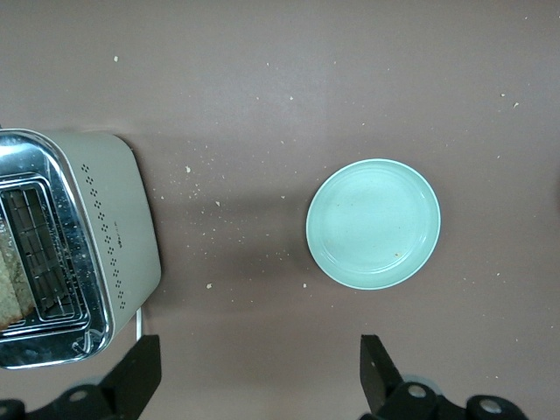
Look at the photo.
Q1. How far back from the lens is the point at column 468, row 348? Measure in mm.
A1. roughly 570 millimetres

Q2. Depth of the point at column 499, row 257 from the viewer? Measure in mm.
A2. roughly 536 millimetres

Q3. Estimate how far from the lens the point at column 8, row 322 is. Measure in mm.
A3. roughly 323 millimetres

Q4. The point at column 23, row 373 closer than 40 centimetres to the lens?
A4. no

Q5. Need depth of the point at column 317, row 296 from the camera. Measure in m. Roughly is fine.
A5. roughly 0.55 metres

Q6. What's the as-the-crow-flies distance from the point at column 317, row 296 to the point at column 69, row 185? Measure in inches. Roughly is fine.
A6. roughly 15 inches

